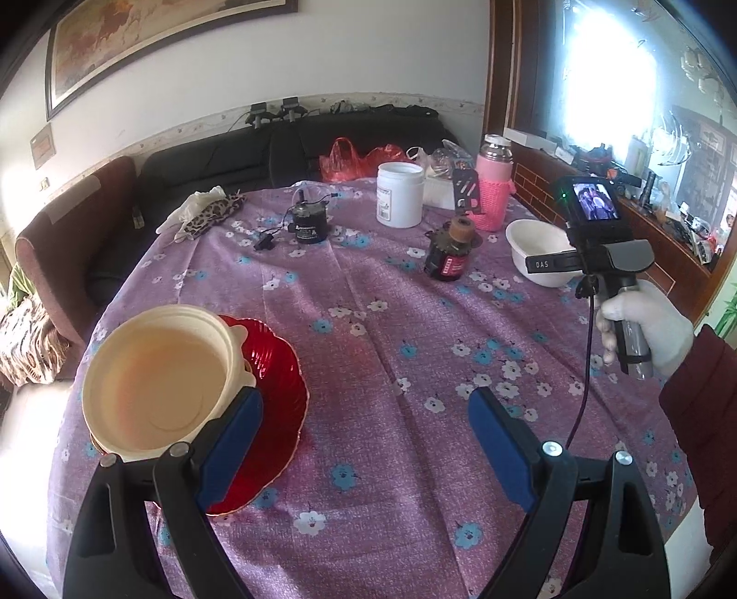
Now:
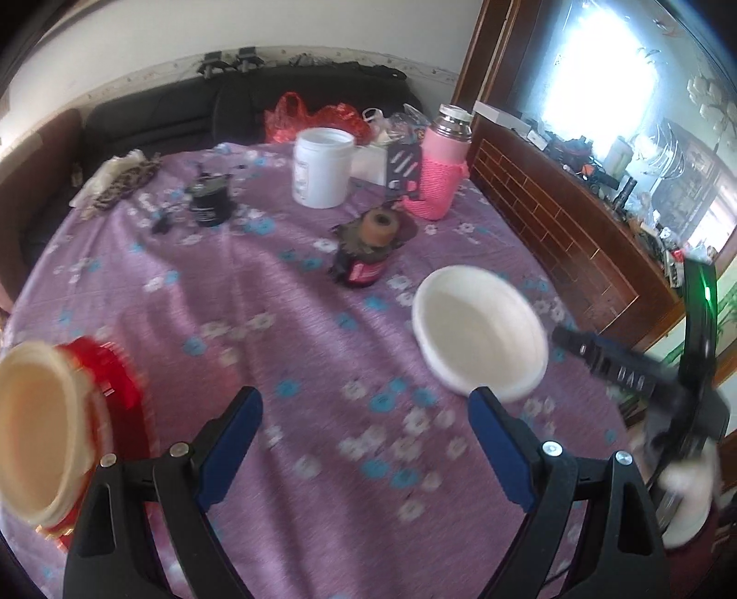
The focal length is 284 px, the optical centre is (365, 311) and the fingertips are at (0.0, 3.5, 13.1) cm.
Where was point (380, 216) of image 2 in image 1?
[461, 220]
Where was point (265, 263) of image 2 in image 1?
[372, 266]
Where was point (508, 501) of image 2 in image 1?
[592, 432]
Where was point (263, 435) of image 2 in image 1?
[394, 385]
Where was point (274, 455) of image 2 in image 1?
[405, 399]
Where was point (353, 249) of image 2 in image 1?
[444, 247]
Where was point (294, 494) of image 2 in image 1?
[424, 429]
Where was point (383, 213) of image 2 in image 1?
[462, 218]
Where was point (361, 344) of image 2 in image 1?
[460, 317]
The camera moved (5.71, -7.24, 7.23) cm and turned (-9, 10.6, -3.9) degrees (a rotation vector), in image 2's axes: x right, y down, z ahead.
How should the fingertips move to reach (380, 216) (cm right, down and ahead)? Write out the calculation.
Same point in image 1: (461, 220)
Lens distortion: too large to triangulate
Estimated depth ≈ 26.1 cm
Right of the camera ≈ 1.4 cm
Down from the camera ≈ -9.0 cm
Offset = (right, down, depth) - fingertips = (1.4, -9.0, 26.1) - (0.0, 3.5, 13.1) = (1.4, -12.5, 13.0) cm
If I closed now, would that point be between the fingertips? no
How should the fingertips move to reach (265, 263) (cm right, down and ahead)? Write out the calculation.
Same point in image 1: (372, 266)
Lens distortion: too large to triangulate
Estimated depth ≈ 30.7 cm
Right of the camera ≈ -11.5 cm
Down from the camera ≈ -5.4 cm
Offset = (right, down, depth) - fingertips = (-11.5, -5.4, 30.7) - (0.0, 3.5, 13.1) = (-11.5, -8.9, 17.6) cm
If I closed now, would that point be between the fingertips? no
